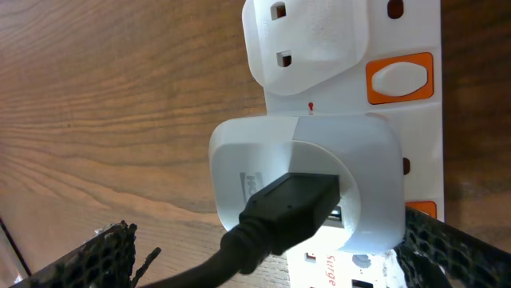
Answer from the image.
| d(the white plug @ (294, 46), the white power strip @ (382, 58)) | 3.2 centimetres |
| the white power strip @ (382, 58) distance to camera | 9.0 centimetres |
